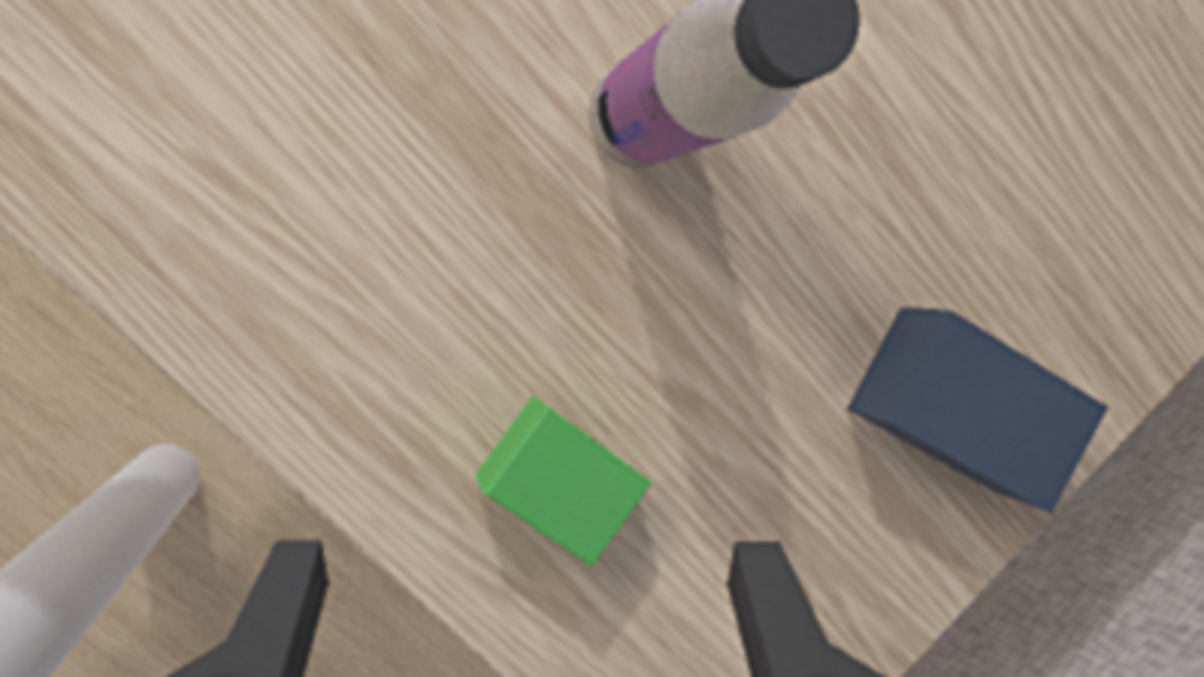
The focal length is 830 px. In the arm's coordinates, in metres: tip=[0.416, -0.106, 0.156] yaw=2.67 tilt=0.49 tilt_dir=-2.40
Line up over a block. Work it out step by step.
Block: at (561, 482)
Spot straight below the gripper: (430, 373)
Offset right in the picture: about 0.050 m
Offset up in the picture: about -0.041 m
Picture right, in the arm's axes = (cos(yaw), sin(yaw)) = (cos(2.67), sin(2.67)) = (-0.891, 0.454)
Picture up, in the arm's axes = (-sin(yaw), cos(yaw)) = (-0.454, -0.891)
Move = offset right * picture right + offset up * picture up = 0.050 * (-0.891, 0.454) + (-0.041) * (-0.454, -0.891) = (-0.026, 0.059) m
Target = tip + move = (0.416, -0.106) + (-0.026, 0.059) = (0.390, -0.047) m
Length of the move = sqrt((-0.026)^2 + 0.059^2) = 0.064 m
Lined up before moving (within 0.02 m)? 0.064 >= 0.02, so no
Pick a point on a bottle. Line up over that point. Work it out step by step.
Bottle: at (724, 64)
Spot straight below the gripper: (430, 373)
Offset right in the picture: about 0.077 m
Offset up in the picture: about 0.103 m
Picture right, in the arm's axes = (cos(yaw), sin(yaw)) = (cos(2.67), sin(2.67)) = (-0.891, 0.454)
Picture up, in the arm's axes = (-sin(yaw), cos(yaw)) = (-0.454, -0.891)
Move = offset right * picture right + offset up * picture up = 0.077 * (-0.891, 0.454) + 0.103 * (-0.454, -0.891) = (-0.115, -0.057) m
Target = tip + move = (0.416, -0.106) + (-0.115, -0.057) = (0.301, -0.163) m
Length of the move = sqrt((-0.115)^2 + (-0.057)^2) = 0.128 m
Lined up before moving (within 0.02 m)? 0.128 >= 0.02, so no
